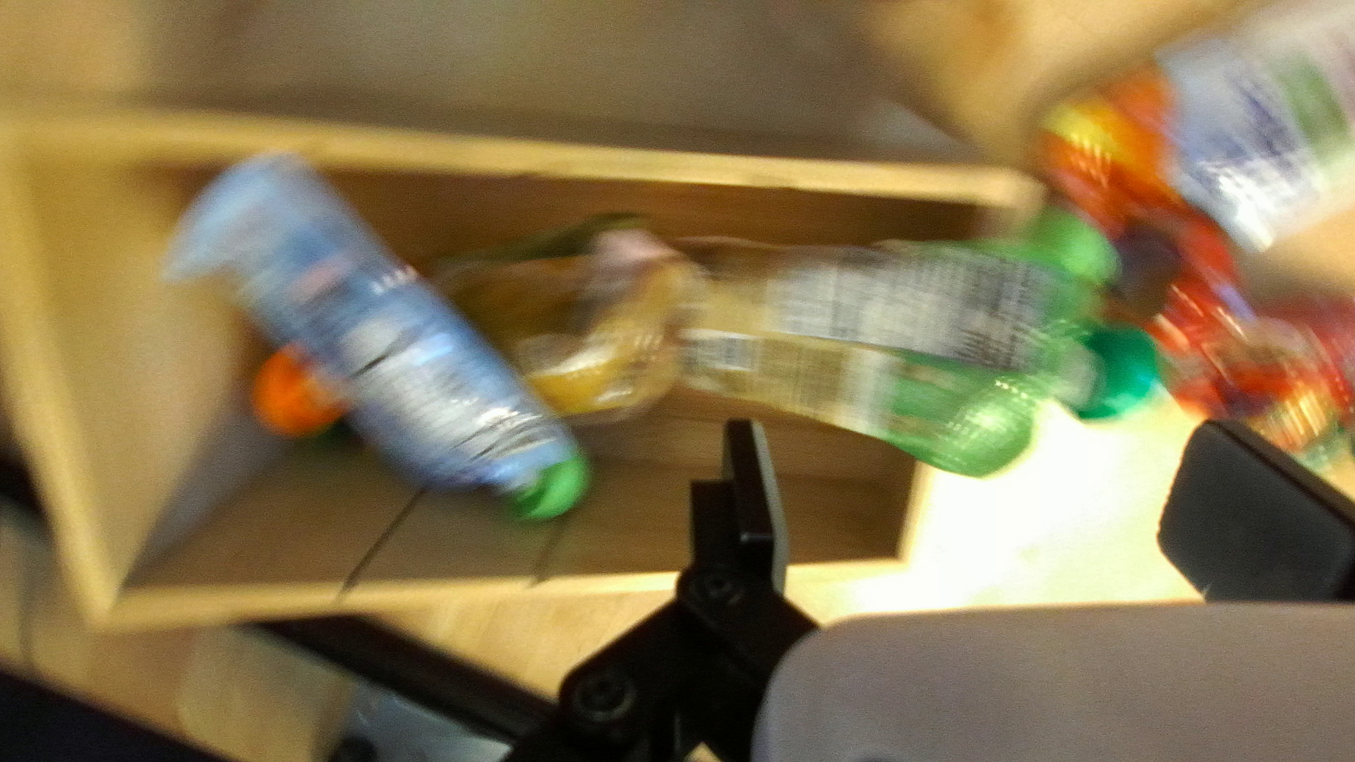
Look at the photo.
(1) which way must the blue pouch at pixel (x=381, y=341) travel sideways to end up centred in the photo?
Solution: Right.
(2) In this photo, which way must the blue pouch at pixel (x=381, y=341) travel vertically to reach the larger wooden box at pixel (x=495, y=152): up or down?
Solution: Up.
